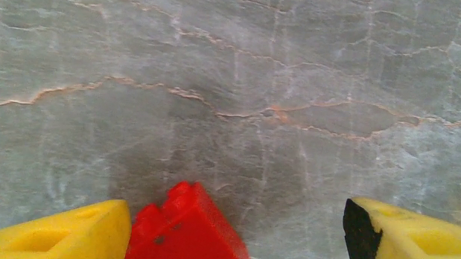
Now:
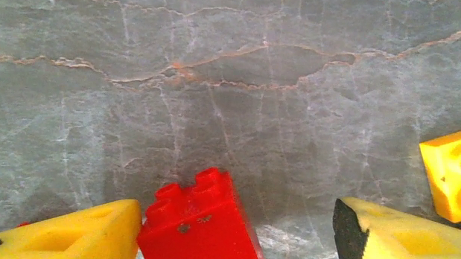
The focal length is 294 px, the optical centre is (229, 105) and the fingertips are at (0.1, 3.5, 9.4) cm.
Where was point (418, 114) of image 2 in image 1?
out of view
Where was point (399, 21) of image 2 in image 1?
[458, 95]
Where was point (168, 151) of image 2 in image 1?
[256, 181]
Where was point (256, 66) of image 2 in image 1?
[339, 117]
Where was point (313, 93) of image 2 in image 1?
[382, 146]
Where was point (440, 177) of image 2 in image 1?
out of view
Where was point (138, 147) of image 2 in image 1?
[231, 175]
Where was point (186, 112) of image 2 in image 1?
[276, 149]
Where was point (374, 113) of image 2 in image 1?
[430, 170]
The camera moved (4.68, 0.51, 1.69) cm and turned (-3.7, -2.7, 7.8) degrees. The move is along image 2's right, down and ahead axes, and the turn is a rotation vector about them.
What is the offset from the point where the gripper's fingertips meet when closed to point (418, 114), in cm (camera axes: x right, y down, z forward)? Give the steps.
Same point in image 1: out of view, so can't triangulate
Estimated depth ≈ 12.1 cm
Right of the camera = (x − centre x) × depth / focal length = (418 − 229) × 12.1 / 294 = 7.8 cm
Down from the camera = (y − centre y) × depth / focal length = (114 − 105) × 12.1 / 294 = 0.4 cm
From the fingertips = (right, down, depth) − fingertips = (7.8, 0.4, 12.1) − (0.1, 3.5, 9.4) = (7.7, -3.1, 2.7) cm
Between the fingers? no
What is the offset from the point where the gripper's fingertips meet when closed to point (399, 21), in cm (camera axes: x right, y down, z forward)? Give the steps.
Same point in image 1: (458, 95)
Lens distortion: small
Without the rotation = (458, 95) rotated by (3.7, 2.7, -7.8) degrees = (478, 42)
Shift in x = 478 − 399 = 79 px
Pixels from centre = 478 − 229 = 249 px
Depth = (focal length × move right − pixels from centre × move ahead) / shift = (294 × 4.68 − 249 × 1.69) / 79 = (1375.92 − 420.81) / 79 = 955.11 / 79 = 12.1 cm
Right of the camera = (x − centre x) × depth / focal length = (399 − 229) × 12.1 / 294 = 7.0 cm
Down from the camera = (y − centre y) × depth / focal length = (21 − 105) × 12.1 / 294 = -3.5 cm
From the fingertips = (right, down, depth) − fingertips = (7.0, -3.5, 12.1) − (0.1, 3.5, 9.4) = (6.9, -7.0, 2.7) cm
Between the fingers? no
